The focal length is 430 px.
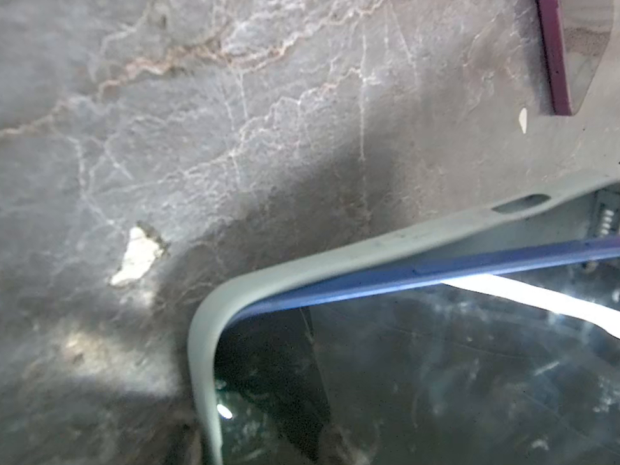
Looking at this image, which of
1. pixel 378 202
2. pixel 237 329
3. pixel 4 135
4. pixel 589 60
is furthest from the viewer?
pixel 589 60

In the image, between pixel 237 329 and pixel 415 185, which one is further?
pixel 415 185

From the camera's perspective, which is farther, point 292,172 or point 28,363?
point 292,172

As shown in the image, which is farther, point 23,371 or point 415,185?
point 415,185

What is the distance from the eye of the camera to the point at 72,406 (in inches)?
3.03

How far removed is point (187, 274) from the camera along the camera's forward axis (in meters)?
0.089

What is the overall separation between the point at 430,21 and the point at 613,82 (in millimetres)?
243

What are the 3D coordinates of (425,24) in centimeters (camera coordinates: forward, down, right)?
(13.5, -6.2, 3.6)

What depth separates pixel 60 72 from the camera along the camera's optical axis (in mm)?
63

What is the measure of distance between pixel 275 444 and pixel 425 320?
0.132ft

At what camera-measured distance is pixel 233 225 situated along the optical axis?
96 millimetres

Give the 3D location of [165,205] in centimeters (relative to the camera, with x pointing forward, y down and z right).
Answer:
(8.2, -0.5, -2.9)

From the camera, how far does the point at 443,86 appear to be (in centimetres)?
15.0

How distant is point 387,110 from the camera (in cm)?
12.9

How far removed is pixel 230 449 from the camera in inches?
3.61

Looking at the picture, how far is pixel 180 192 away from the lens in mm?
84

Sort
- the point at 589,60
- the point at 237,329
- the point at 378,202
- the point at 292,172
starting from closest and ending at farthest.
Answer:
the point at 237,329, the point at 292,172, the point at 378,202, the point at 589,60

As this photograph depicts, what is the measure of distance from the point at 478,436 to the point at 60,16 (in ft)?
0.385

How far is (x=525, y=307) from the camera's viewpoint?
100 millimetres

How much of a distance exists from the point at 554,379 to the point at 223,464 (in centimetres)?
7.7

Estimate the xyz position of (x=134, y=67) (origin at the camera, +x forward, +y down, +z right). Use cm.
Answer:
(7.2, -2.8, -3.2)

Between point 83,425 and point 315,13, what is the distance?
9.7 centimetres

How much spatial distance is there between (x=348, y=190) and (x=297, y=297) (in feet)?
0.148
